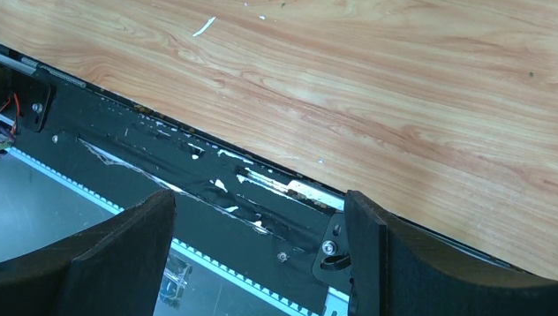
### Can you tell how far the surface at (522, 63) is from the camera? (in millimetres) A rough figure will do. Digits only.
309

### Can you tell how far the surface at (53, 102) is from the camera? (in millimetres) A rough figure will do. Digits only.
511

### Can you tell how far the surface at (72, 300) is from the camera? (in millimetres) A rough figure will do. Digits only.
73

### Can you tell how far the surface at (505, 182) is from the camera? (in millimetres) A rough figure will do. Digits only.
315

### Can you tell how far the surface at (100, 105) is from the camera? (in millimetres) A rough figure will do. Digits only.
481

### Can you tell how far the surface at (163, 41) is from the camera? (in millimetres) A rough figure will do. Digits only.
443

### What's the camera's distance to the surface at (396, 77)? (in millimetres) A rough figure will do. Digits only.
346

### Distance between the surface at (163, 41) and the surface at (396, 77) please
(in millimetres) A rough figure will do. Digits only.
271

